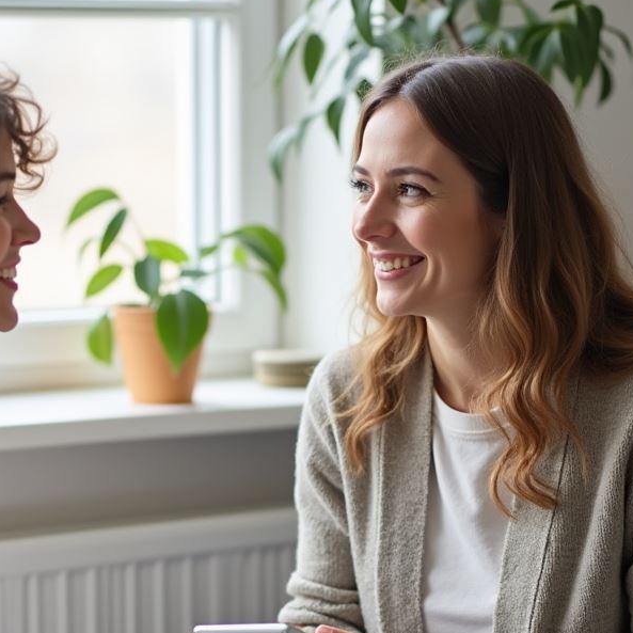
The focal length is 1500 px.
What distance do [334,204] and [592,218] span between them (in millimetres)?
904

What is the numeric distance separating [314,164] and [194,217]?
25 centimetres

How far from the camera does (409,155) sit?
1.81 m

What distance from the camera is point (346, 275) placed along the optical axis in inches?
105

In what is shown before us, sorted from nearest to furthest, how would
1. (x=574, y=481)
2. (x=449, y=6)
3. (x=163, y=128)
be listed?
(x=574, y=481) < (x=449, y=6) < (x=163, y=128)

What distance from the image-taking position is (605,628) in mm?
1738

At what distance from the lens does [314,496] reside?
1958 millimetres

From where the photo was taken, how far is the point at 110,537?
236cm

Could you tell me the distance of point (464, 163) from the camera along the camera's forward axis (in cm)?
180

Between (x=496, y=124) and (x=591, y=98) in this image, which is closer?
(x=496, y=124)

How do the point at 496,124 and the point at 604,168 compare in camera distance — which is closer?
the point at 496,124

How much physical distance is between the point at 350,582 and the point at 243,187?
3.41 ft

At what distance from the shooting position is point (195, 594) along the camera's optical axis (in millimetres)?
2460

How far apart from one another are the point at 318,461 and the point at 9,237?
0.66 m

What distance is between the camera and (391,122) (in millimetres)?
1840

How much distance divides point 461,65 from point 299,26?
66cm

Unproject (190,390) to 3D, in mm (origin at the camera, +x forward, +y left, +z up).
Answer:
(2486, 209, -122)

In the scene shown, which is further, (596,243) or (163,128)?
(163,128)

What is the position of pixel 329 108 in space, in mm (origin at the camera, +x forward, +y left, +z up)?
(2354, -20, 324)

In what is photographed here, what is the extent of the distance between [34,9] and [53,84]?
0.14 meters

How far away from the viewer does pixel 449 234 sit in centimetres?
180

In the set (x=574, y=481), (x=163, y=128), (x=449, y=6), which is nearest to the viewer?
(x=574, y=481)

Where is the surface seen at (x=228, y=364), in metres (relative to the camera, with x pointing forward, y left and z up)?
(2.80, 0.16, -0.09)
